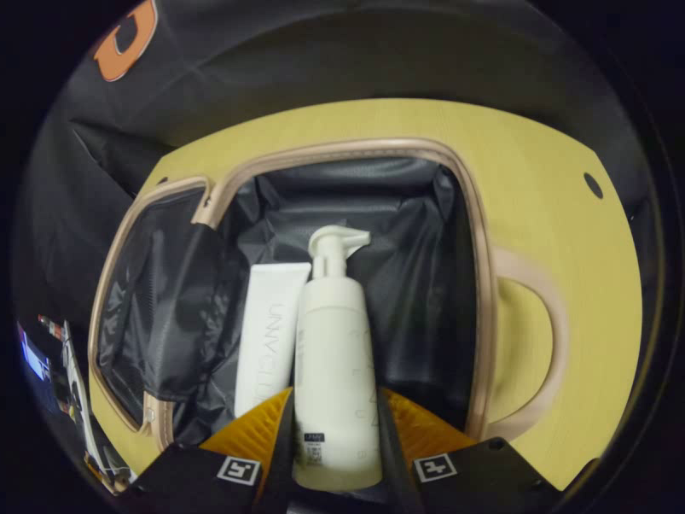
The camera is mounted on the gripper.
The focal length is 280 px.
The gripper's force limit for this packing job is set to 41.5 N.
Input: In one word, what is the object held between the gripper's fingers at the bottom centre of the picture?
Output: Bottle
Input: Give me the depth of the white pump bottle at [335, 359]. Report lengths in centimetres. Just the number.
Output: 12.3
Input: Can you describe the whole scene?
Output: An open bag with a black lining and pale pink trim lies on a yellow board over dark fabric. A white tube and a white pump-top container are in view at the bag, with the pump-top container between the two orange and black fingers of a gripper.
Input: Please determine whether the point at [353, 335] is closer to the camera than the point at [416, 447]. Reply YES or NO.
Output: NO
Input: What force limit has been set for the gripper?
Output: 41.5 N
Input: What is the depth value of the point at [337, 433] (centimetres)? Just the number.
Output: 9.1
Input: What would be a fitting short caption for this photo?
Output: Gripper packing a toiletry bag
